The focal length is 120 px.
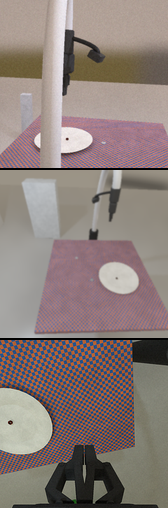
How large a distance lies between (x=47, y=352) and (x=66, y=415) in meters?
0.20

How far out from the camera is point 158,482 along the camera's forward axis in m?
1.78

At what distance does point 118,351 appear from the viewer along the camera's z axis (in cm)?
36.4

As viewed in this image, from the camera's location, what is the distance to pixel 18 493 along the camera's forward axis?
5.593 feet

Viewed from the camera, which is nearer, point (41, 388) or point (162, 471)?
point (41, 388)

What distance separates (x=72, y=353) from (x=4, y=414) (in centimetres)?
30.2

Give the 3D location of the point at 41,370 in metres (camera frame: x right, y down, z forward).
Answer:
(-0.128, -0.161, 0.374)

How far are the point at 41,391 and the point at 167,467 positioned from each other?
188.0 cm

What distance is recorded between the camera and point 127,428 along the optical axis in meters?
0.49

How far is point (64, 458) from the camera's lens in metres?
0.55

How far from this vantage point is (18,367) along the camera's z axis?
0.37 metres

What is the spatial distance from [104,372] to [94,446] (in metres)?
0.29

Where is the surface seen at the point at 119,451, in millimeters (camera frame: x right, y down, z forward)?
(416, 325, 1459)

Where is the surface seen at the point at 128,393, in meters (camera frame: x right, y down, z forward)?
(0.152, -0.104, 0.426)

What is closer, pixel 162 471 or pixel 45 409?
pixel 45 409

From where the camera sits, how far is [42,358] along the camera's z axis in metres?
0.36

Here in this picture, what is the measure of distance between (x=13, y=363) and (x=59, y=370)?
0.440 ft

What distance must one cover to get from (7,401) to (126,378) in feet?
1.29

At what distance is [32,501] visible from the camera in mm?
1809

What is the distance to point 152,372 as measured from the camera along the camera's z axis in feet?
3.48
